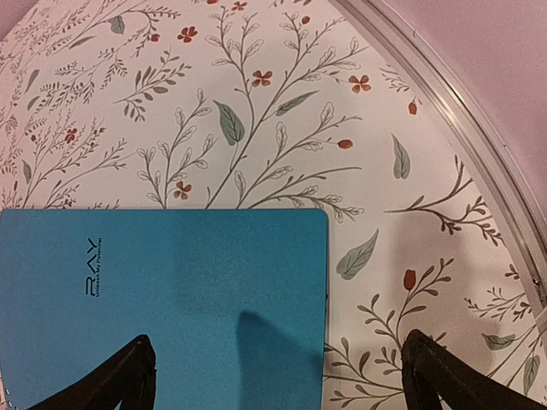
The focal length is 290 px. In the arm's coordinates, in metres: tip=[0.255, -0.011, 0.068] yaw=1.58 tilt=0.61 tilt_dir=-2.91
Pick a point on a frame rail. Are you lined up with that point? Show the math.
Frame rail: at (453, 120)
Going straight down, the gripper lands at: (294, 319)
Gap right in the image ≈ 0.104 m
Gap up in the image ≈ 0.110 m
Image right, in the arm's axes = (cos(yaw), sin(yaw)) = (cos(1.58), sin(1.58)) = (-0.009, 1.000)
Image up, in the arm's axes = (-sin(yaw), cos(yaw)) = (-1.000, -0.009)
Move = gap right · image right + gap up · image up = 0.104 · (-0.009, 1.000) + 0.110 · (-1.000, -0.009) = (-0.111, 0.103) m
Target = tip + move = (0.255, -0.011) + (-0.111, 0.103) = (0.144, 0.092) m
Distance to move = √((-0.111)² + 0.103²) = 0.151 m
Lined up (within 0.02 m)? 0.151 ≥ 0.02, so no
